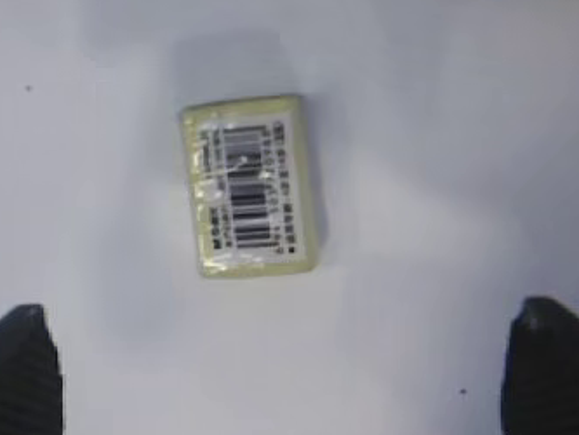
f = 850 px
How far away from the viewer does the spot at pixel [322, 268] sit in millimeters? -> 168 millimetres.
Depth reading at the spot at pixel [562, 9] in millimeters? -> 148 millimetres.
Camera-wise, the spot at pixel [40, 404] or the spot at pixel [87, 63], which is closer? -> The spot at pixel [40, 404].
